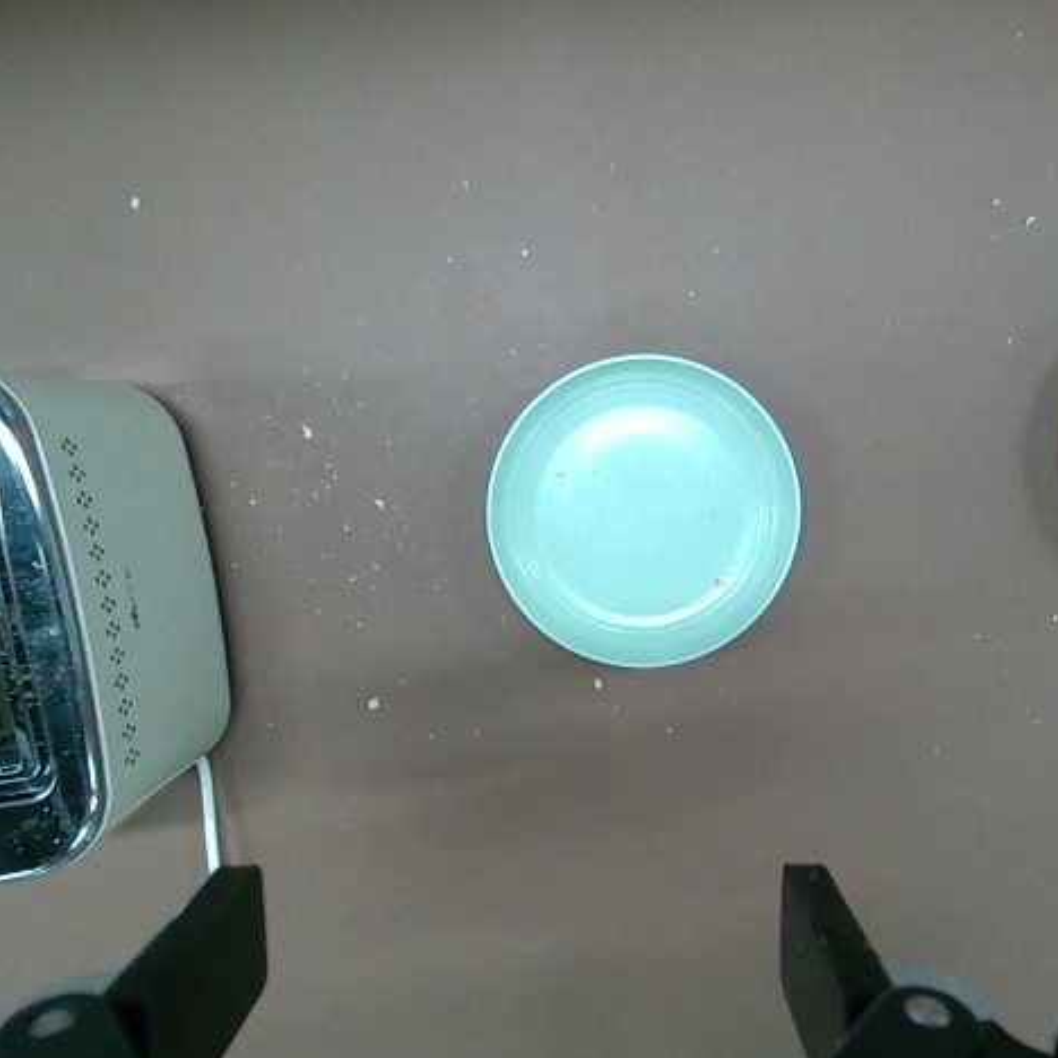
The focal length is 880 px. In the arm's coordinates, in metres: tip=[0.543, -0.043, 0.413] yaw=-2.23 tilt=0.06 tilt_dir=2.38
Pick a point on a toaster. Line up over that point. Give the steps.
Toaster: at (35, 570)
Going straight down, the gripper lands at: (569, 556)
Error right in the image ≈ -0.240 m
Error up in the image ≈ 0.025 m
Image right, in the arm's axes = (cos(yaw), sin(yaw)) = (cos(-2.23), sin(-2.23)) = (-0.612, -0.790)
Image up, in the arm's axes = (-sin(yaw), cos(yaw)) = (0.790, -0.612)
Move = error right × image right + error up × image up = -0.240 × (-0.612, -0.790) + 0.025 × (0.790, -0.612) = (0.167, 0.174) m
New position = tip + move = (0.543, -0.043) + (0.167, 0.174) = (0.710, 0.131) m
Length of the move = √(0.167² + 0.174²) = 0.241 m
Lined up to begin with (within 0.02 m)? 0.241 ≥ 0.02, so no
